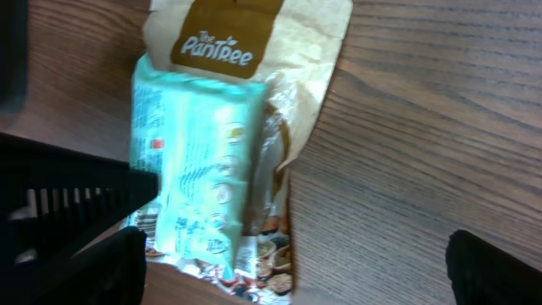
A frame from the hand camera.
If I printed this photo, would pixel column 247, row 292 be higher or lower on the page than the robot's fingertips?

Lower

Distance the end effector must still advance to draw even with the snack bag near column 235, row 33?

5.4 in

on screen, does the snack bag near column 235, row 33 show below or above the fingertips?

Above

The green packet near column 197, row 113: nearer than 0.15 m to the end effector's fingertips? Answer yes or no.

Yes

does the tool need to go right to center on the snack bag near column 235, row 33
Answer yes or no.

No

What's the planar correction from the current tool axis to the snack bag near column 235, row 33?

Left: 1.8 in, up: 1.8 in

